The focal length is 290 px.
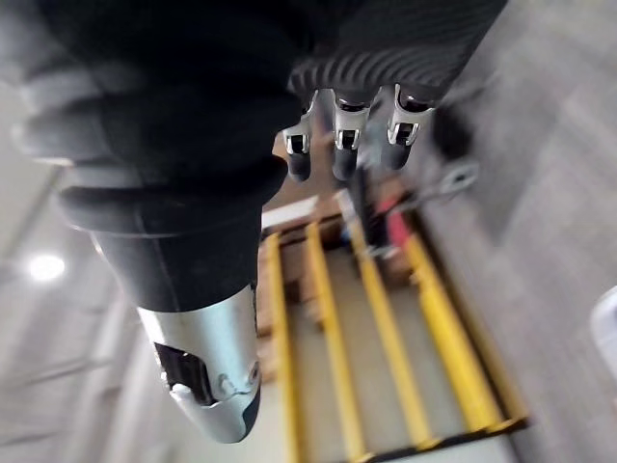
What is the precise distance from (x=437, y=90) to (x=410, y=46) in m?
0.032

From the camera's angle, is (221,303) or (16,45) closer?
(16,45)

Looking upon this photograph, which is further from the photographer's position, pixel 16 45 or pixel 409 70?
pixel 409 70

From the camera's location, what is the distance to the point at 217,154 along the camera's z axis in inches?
2.01

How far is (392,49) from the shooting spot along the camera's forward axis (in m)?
0.063

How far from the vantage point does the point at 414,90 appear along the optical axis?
0.320 ft

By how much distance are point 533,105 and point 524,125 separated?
64 mm

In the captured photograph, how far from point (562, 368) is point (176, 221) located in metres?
1.400

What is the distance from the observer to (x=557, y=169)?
33.28 inches

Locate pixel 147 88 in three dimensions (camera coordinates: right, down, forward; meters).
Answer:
(-0.022, -0.022, 0.041)

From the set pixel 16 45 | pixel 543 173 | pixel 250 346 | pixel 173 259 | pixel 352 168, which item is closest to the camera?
pixel 16 45

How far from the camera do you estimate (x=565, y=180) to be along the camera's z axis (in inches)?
32.89

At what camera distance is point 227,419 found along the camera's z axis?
9.5 cm

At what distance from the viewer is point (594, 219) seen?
2.575 feet

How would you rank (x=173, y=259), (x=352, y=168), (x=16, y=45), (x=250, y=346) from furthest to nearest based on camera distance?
(x=352, y=168)
(x=250, y=346)
(x=173, y=259)
(x=16, y=45)

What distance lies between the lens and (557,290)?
37.71 inches

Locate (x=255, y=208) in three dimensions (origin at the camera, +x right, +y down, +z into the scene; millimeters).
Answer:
(-10, -8, 65)

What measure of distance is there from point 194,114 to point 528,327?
1.437m

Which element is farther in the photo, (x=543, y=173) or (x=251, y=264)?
(x=543, y=173)

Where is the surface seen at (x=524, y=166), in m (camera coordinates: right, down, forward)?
(0.721, -0.249, 0.948)

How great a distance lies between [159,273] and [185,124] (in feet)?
0.105

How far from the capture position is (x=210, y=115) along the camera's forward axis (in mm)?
46
